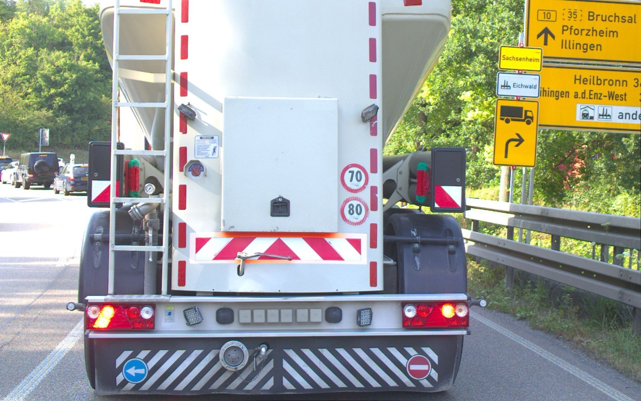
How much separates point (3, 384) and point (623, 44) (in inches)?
487

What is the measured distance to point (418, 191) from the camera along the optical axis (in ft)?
28.0

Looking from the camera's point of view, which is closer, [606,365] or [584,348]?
[606,365]

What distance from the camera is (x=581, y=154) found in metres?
31.5

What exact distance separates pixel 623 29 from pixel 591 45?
559mm

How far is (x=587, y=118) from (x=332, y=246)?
1130 centimetres

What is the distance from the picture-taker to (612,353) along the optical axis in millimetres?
9500

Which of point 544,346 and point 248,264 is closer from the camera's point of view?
point 248,264

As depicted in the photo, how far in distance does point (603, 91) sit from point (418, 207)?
9.96 meters

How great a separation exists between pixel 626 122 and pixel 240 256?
38.9 feet

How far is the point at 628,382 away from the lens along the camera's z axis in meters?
8.57

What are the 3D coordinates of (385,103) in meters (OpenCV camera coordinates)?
(0.43, -0.59, 7.35)

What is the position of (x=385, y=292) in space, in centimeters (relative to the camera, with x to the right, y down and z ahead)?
(43, 61, 723)

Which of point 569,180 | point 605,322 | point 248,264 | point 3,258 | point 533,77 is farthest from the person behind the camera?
point 569,180

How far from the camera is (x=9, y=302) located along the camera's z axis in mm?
13087

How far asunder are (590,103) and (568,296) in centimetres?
598

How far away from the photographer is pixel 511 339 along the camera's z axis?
35.4 feet

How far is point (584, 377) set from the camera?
8.81 m

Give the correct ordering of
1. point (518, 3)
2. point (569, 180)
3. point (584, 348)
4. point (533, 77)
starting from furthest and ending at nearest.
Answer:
point (569, 180) → point (518, 3) → point (533, 77) → point (584, 348)

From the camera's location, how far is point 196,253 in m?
7.24

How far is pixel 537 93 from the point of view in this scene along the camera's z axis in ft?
50.2

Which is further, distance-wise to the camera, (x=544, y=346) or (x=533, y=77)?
(x=533, y=77)

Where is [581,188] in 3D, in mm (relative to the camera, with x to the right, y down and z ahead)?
(7086, -217, 30778)
